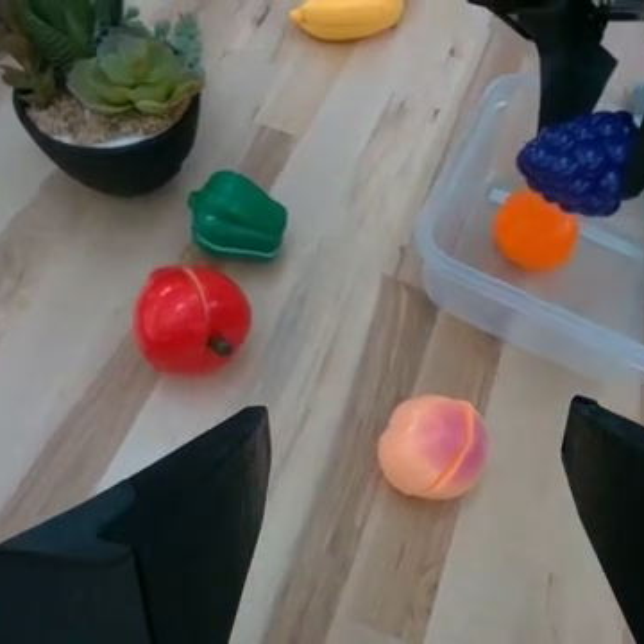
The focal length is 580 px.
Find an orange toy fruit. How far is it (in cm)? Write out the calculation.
Pixel: (435, 439)
Opposite edges: (378, 447), (487, 447)
Apparent size = 487 − 378 = 109 px
True size ≈ 5.4 cm
Depth = focal length × true size ÷ apparent size = 580 × 5.4 ÷ 109 = 28.7 cm
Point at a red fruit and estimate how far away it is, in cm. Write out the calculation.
Pixel: (194, 306)
Opposite edges: (135, 320), (249, 320)
Apparent size = 249 − 135 = 114 px
True size ≈ 5.6 cm
Depth = focal length × true size ÷ apparent size = 580 × 5.6 ÷ 114 = 28.5 cm
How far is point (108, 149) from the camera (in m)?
0.311
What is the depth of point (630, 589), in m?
0.084
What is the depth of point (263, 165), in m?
0.395
